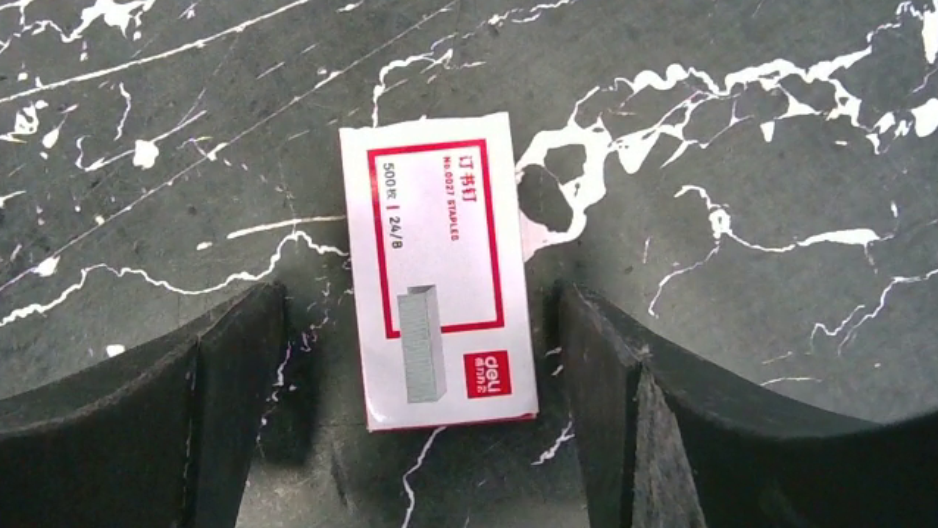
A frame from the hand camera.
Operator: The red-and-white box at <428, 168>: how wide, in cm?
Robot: approx. 3.8 cm
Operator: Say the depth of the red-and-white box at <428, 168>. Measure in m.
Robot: approx. 0.143 m
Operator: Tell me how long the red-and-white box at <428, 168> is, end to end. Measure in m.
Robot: approx. 0.068 m
